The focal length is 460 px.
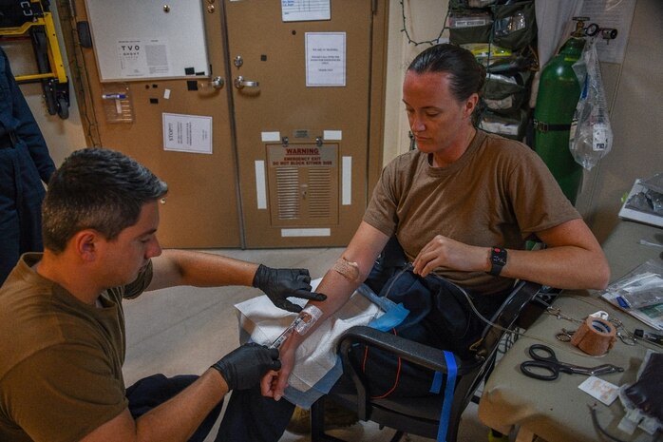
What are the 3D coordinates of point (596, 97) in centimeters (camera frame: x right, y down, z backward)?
(123, -57, -212)

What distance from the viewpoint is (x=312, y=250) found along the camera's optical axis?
3.25 m

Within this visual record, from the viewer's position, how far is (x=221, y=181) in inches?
121

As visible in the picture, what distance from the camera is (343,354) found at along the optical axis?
1.17 meters

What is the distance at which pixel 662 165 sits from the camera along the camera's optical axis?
6.69ft

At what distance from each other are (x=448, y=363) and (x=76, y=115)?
9.12 feet

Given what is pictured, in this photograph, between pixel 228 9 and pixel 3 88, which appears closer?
pixel 3 88

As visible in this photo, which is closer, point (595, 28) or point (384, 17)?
point (595, 28)

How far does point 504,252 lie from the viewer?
121cm

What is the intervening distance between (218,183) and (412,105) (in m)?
2.02

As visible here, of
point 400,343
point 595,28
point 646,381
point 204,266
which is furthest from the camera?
point 595,28

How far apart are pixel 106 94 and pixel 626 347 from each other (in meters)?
2.94

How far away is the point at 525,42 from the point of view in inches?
87.9

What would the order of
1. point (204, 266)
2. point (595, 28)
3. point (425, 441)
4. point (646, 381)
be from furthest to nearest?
point (595, 28), point (425, 441), point (204, 266), point (646, 381)

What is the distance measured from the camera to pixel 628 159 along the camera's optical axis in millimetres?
2168

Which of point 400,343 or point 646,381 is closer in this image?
point 646,381

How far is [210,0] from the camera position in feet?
8.63

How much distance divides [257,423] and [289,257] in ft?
6.45

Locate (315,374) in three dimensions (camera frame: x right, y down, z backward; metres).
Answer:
(-0.04, 0.41, -1.21)

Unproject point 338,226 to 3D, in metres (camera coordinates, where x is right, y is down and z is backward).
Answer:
(0.05, 0.04, -3.21)

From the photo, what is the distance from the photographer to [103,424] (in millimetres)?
857

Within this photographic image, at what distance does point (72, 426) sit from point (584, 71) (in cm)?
234

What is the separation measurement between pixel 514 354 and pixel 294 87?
7.39 ft
